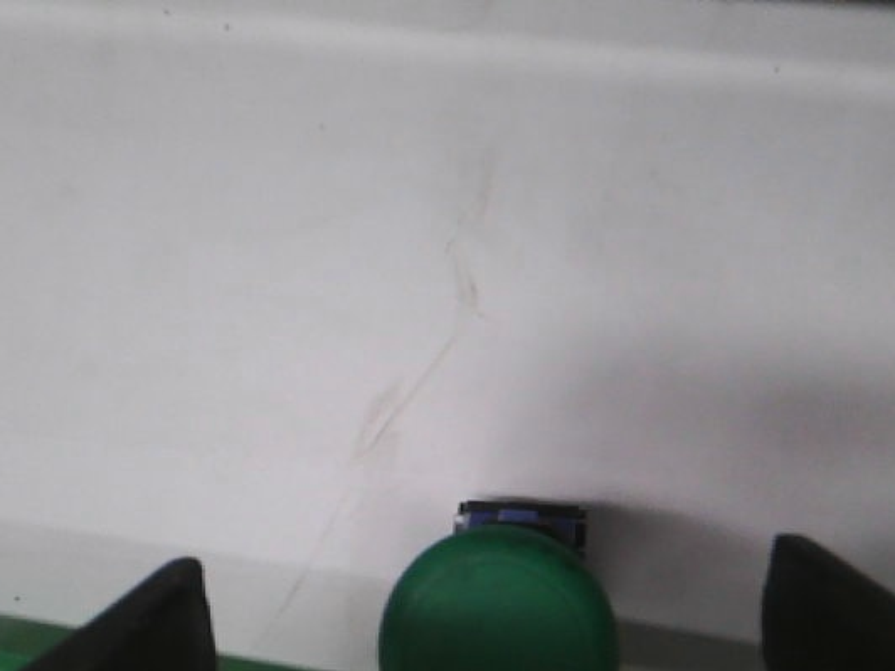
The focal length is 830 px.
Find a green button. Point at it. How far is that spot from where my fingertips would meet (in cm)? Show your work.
Where the fingertips would meet: at (500, 611), depth ≈ 11.7 cm
Green button: at (497, 631), depth ≈ 13.3 cm
Ahead = object depth - fingertip depth = 13.3 - 11.7 = 1.6 cm
Right of the fingertips ≈ 0.0 cm
Down from the fingertips ≈ 0.8 cm
Straight-line distance = √(ahead² + right² + down²) = √(1.6² + 0.0² + 0.8²) = 1.8 cm
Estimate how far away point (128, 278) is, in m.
0.227
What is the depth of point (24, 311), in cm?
22.9
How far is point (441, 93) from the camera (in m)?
0.223
